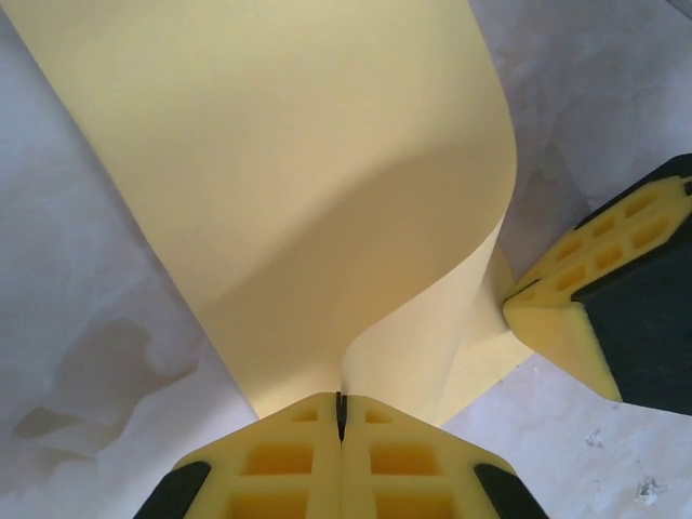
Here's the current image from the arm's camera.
quick check: the point at <107, 90> or the point at <606, 403> closer to cam? The point at <107, 90>
distance from camera to the point at <357, 221>? About 13.3 cm
Depth estimate for the point at <176, 333>, please. About 11.9 cm
How much distance separates the camera from the point at <137, 300>? About 11.5 cm
Depth to the point at <342, 242>, please. About 13.2 cm
the camera and the point at <318, 399> less than 4.6 cm apart? (Y/N) N
If you stretched a string from the point at <606, 403> straight to the point at <176, 333>, how long would it be? About 16.4 cm
